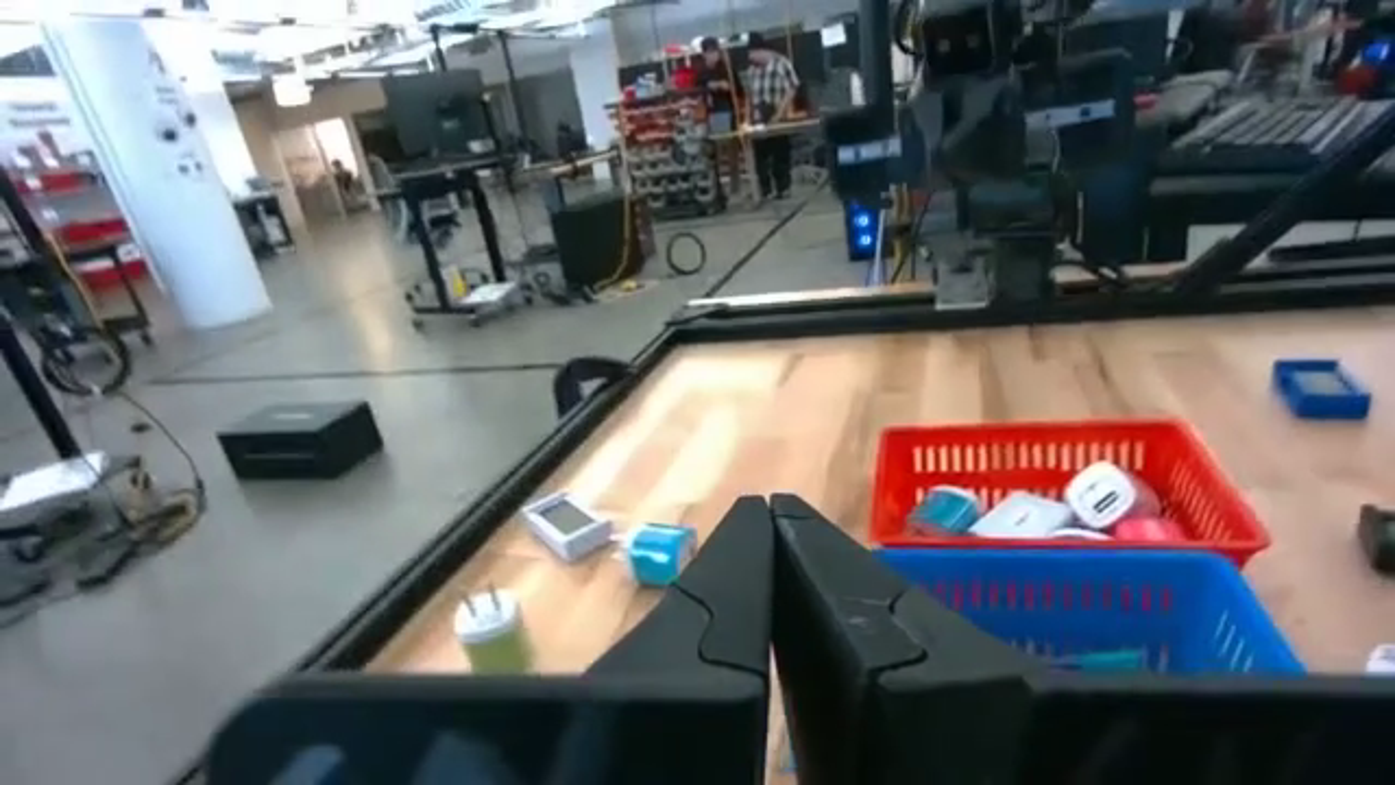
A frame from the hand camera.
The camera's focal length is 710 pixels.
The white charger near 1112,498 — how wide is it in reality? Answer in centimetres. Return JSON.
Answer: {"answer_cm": 3.6}
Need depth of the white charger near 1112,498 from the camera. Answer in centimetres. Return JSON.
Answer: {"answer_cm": 33.8}
